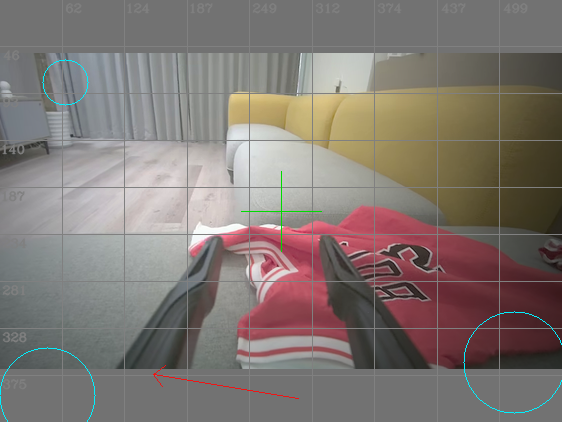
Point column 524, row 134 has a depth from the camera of 0.6 metres.
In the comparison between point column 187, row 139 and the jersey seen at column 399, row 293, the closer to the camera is the jersey seen at column 399, row 293.
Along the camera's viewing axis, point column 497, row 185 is 0.6 metres out.
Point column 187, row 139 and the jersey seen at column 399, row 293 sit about 3.5 metres from each other.
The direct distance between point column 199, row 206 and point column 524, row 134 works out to 1.3 metres.
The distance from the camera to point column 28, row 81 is 2.2 metres.
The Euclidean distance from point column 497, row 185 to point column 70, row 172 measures 2.4 metres.
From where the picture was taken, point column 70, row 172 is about 1.7 metres away.
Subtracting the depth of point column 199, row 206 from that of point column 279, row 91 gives 2.0 metres.
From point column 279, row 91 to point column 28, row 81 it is 2.7 metres.
